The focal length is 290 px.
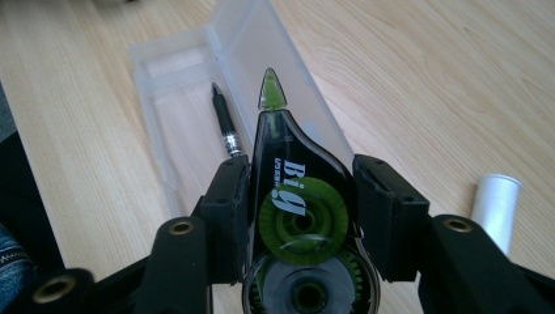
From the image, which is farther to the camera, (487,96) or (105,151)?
(487,96)

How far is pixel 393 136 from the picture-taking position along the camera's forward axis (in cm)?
24.4

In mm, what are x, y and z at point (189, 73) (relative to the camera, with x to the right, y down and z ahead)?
(-82, -77, 265)

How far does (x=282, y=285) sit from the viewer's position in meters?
0.079

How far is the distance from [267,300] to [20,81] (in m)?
0.313

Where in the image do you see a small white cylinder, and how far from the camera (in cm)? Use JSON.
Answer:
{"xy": [496, 202], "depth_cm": 20.1}

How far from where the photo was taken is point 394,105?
0.256 metres

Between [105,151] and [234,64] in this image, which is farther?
[234,64]

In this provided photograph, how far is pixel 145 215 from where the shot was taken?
215 millimetres

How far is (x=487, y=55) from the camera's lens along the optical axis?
0.279 metres

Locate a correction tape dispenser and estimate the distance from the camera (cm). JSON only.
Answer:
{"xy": [291, 196], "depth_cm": 8.2}

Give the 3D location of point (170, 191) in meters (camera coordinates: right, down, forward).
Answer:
(-0.083, 0.027, 0.222)

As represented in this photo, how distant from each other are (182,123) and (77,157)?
8.8cm

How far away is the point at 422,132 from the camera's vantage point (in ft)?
0.807

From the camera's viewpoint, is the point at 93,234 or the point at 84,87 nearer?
the point at 93,234

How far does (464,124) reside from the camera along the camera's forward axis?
25.0 cm

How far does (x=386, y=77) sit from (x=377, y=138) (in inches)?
2.58

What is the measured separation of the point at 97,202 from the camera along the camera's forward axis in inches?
8.60

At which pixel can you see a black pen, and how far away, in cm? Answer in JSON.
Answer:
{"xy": [225, 127], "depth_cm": 23.3}

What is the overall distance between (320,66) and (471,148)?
15.1cm
